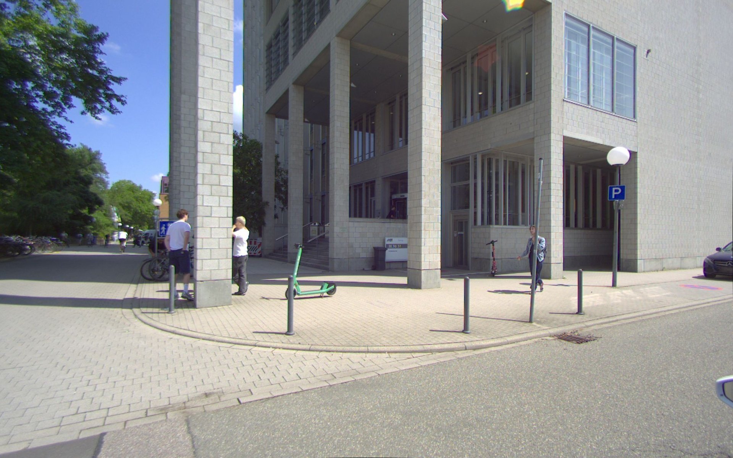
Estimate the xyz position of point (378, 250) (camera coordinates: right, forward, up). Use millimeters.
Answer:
(391, 15203, -724)

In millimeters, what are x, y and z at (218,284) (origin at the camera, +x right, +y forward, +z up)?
(-2976, 7402, -993)

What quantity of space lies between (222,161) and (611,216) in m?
19.8

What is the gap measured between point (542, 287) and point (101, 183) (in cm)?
8408

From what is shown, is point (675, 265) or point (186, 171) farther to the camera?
point (675, 265)

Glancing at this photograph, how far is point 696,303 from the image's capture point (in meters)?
8.49

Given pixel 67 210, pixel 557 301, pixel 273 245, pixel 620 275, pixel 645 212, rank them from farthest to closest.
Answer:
1. pixel 67 210
2. pixel 273 245
3. pixel 645 212
4. pixel 620 275
5. pixel 557 301

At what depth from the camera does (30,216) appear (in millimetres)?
41423

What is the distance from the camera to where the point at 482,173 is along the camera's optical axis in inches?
618

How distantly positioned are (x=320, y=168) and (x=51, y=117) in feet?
57.4

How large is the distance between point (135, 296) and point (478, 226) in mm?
11991

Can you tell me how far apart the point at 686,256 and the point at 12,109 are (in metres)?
29.8

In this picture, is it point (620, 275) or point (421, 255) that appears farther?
point (620, 275)

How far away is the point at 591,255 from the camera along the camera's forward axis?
725 inches

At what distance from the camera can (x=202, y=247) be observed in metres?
7.24

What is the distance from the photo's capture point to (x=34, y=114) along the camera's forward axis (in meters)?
18.2

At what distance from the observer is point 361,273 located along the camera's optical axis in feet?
43.3

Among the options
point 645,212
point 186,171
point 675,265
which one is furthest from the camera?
point 675,265

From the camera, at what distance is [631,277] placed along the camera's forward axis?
41.6 feet

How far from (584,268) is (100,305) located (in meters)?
16.5

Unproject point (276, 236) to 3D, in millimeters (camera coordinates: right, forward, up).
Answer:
(-5459, 22115, -293)

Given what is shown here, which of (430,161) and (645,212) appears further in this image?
(645,212)

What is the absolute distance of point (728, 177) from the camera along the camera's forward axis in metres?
20.4
